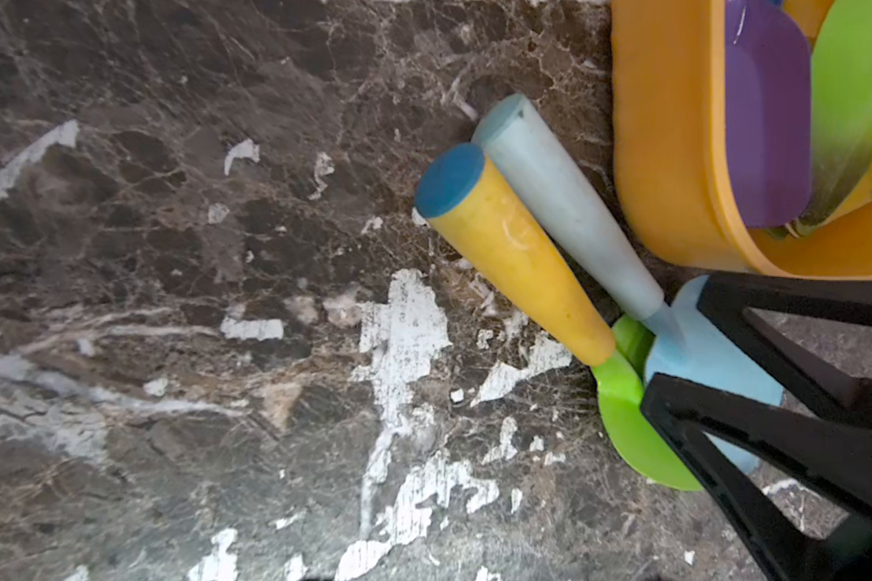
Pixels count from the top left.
gripper opening for the yellow handle @ <491, 228>	23 mm
the yellow handle @ <491, 228> z-depth	159 mm
